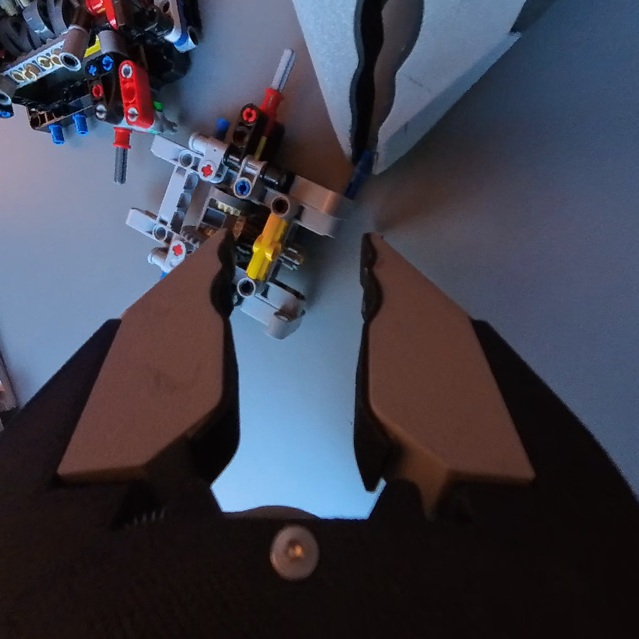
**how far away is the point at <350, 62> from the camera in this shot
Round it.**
0.11 m.

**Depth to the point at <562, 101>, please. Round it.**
0.13 m.

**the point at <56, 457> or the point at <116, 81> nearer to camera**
The point at <56, 457>.

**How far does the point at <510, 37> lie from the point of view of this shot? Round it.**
0.09 m.

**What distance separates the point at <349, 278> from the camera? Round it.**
0.16 m.

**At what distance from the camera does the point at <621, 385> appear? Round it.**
0.15 m.

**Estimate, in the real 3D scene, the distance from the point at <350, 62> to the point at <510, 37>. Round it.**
0.04 m.

